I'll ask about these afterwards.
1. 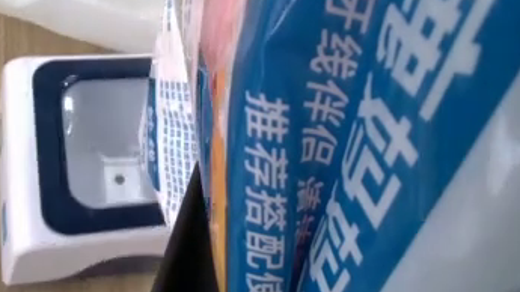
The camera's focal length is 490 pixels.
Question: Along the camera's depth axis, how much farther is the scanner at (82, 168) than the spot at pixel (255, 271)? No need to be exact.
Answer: 0.13 m

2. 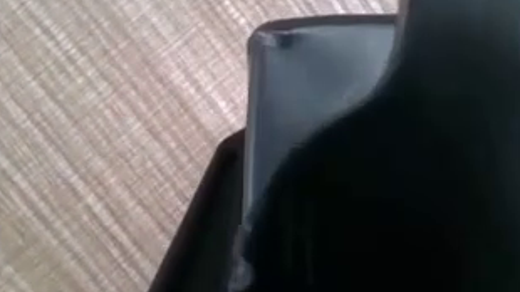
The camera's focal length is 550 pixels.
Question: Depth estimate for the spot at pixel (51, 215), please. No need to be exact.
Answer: 0.17 m

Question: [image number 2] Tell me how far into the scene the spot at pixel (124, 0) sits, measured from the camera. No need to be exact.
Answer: 0.17 m

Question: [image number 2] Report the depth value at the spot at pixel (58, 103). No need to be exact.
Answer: 0.17 m

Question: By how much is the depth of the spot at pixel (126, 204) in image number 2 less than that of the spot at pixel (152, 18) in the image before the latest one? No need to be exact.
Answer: 0.10 m

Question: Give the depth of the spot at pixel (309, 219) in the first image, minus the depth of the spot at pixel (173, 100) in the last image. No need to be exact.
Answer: -0.11 m

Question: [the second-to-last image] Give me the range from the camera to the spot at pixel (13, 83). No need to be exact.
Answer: 0.21 m

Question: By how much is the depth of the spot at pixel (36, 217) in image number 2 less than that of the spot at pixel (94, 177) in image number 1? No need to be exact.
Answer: 0.03 m

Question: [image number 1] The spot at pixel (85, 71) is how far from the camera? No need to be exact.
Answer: 0.22 m

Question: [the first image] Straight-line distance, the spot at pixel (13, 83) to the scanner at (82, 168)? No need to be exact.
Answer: 0.05 m

